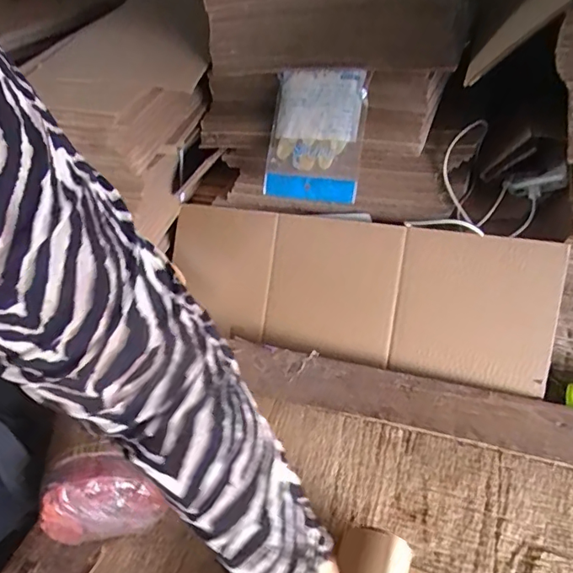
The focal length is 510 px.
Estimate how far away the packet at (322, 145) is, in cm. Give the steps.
Edge pixels: (325, 68), (309, 202)
Physical size ~ 18.7 cm
Apparent size = sqrt((325 - 309)**2 + (202 - 68)**2) = 135 px
Depth = focal length * physical size / apparent size = 510 * 18.7 / 135 = 70.6 cm
